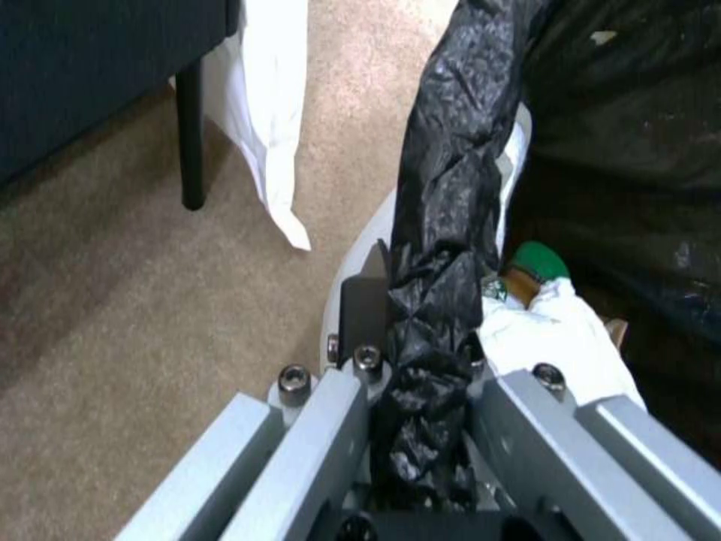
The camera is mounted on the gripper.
In this photo, of the spot at x=118, y=414 and the spot at x=285, y=165, the more distant one is the spot at x=285, y=165.
In this photo, of the spot at x=155, y=386 and the spot at x=336, y=43, the more distant one is the spot at x=336, y=43.
In this photo, of the spot at x=321, y=40 and the spot at x=55, y=455, the more distant one is the spot at x=321, y=40.
Measured from the camera, the spot at x=19, y=270 is 0.375 m away.
A string stretched from the spot at x=118, y=414 to the spot at x=321, y=40 would measure 0.557 m.
